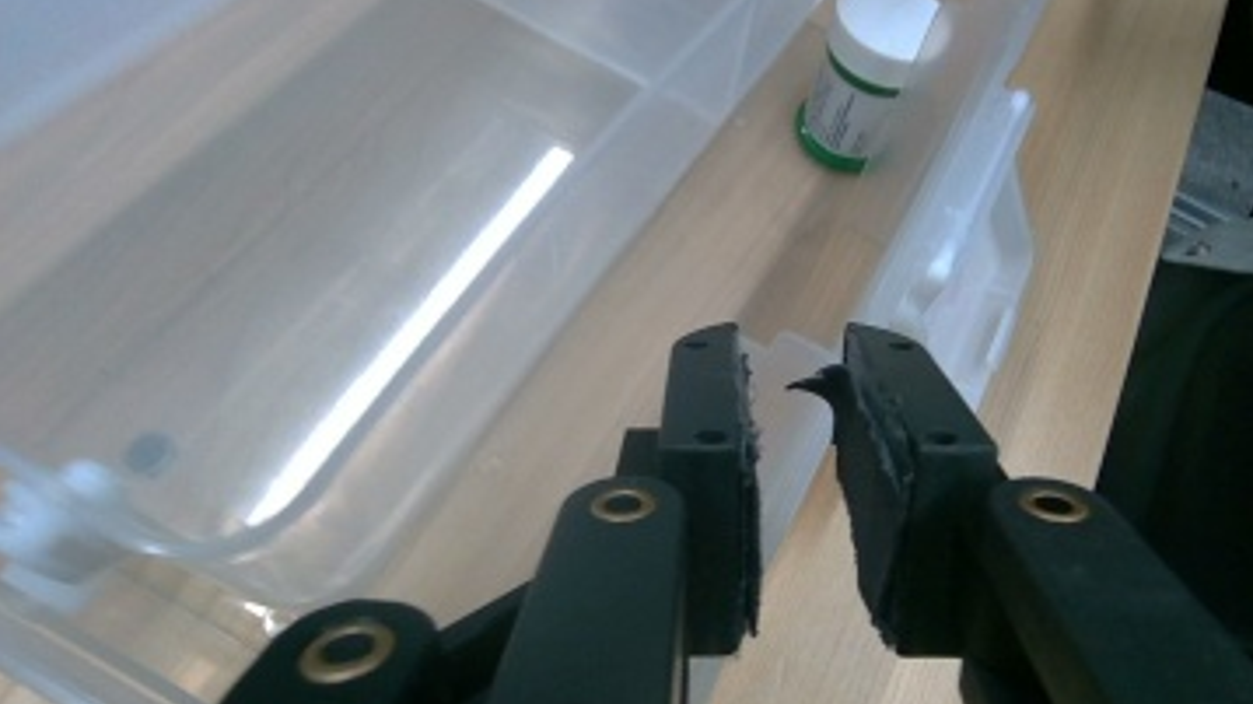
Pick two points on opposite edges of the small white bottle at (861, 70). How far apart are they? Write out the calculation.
True span ≈ 2.6 cm
Endpoints: (828, 57), (900, 87)
Span in the image = √((900 − 828)² + (87 − 57)²) = 78 px
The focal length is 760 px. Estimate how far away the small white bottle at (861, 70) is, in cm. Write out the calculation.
Depth = focal length × true span ÷ span in the image = 760 × 2.6 ÷ 78 = 25.3 cm
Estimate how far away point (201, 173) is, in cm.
24.6
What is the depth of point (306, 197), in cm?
24.8
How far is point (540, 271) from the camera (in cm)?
25.1
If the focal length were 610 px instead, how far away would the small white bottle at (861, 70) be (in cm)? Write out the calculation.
Depth = focal length × true span ÷ span in the image = 610 × 2.6 ÷ 78 = 20.3 cm
